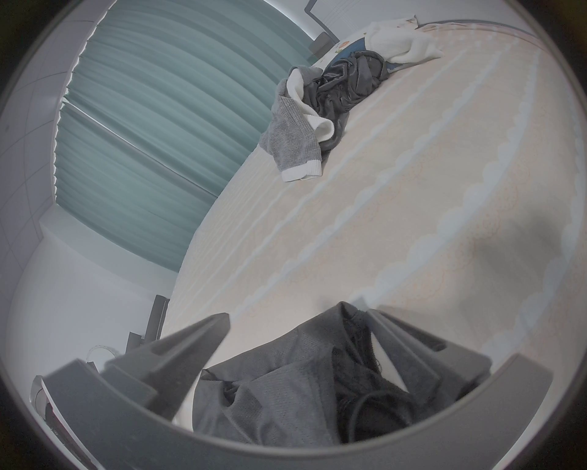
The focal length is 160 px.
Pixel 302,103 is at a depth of 20.5 cm.
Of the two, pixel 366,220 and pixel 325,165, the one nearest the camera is pixel 366,220.
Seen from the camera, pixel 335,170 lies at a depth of 20.2 cm.
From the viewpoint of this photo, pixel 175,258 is 200.7 cm away.
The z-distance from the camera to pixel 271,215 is 28.1 cm.
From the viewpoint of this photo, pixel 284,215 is 24.4 cm away.
